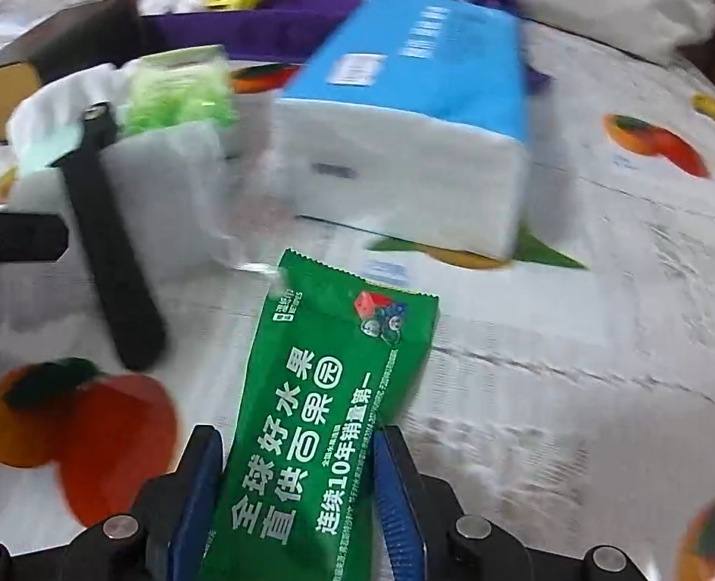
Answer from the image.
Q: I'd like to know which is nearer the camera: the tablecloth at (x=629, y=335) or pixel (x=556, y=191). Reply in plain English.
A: In the depth comparison of the tablecloth at (x=629, y=335) and pixel (x=556, y=191), the closer one is the tablecloth at (x=629, y=335).
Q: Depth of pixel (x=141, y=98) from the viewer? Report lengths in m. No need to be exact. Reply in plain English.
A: From the viewpoint of this photo, pixel (x=141, y=98) is 0.20 m away.
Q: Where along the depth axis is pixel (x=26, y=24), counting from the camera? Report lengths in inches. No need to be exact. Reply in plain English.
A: Pixel (x=26, y=24) is at a depth of 16 in.
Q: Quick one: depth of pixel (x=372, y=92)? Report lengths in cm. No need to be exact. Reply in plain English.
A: Pixel (x=372, y=92) appears at a camera distance of 15 cm.
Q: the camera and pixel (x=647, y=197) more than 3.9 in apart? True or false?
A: True
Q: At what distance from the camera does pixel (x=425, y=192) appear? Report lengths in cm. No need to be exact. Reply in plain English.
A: In this image, the depth of pixel (x=425, y=192) is roughly 16 cm.
